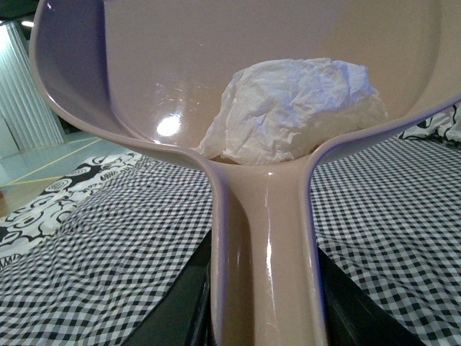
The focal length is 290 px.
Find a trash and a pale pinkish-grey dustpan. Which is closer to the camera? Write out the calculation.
Trash: pixel (295, 108), depth: about 11.2 cm
Pale pinkish-grey dustpan: pixel (145, 65), depth: about 19.2 cm
Comparison: 11.2 < 19.2
Closer to the camera: trash
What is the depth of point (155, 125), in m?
0.17
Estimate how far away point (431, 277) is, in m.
0.47
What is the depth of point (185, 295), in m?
0.07
